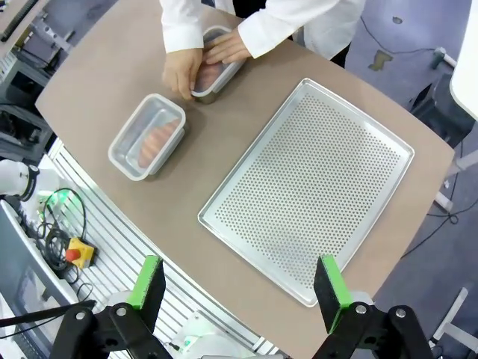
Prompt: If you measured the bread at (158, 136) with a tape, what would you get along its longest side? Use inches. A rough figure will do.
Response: 5 in

